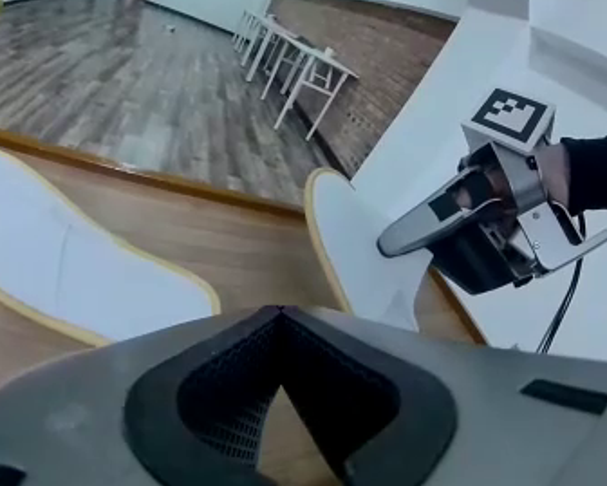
<question>What's the camera's distance to the spot at (418, 181)? Answer in a sentence.</question>
<answer>It's roughly 138cm from the lens.</answer>
<question>Distance of the spot at (179, 140) from the lens? Tell me briefly.</question>
<answer>145cm, roughly.</answer>
<question>Which lies at a shorter distance from the camera: the spot at (76, 17) or the spot at (44, 344)? Tell me briefly.</question>
<answer>The spot at (44, 344).</answer>
<question>How far does the spot at (76, 17) sit from the spot at (418, 181)? Tell me briefly.</question>
<answer>395cm or so.</answer>
<question>Checking: how far is the spot at (320, 134) from the spot at (44, 344)? Tell me briefly.</question>
<answer>Best guess: 262cm.</answer>
<question>How much distance lies between the spot at (179, 140) and the spot at (512, 291), point to point? Tell me briefly.</question>
<answer>Best guess: 192cm.</answer>
<question>I'm trying to tell which is farther from the camera, the spot at (512, 291) or the spot at (320, 134). Answer in a sentence.</question>
<answer>The spot at (320, 134), it's more distant.</answer>
<question>Are the camera and the spot at (420, 9) more than 250cm apart?</question>
<answer>No</answer>
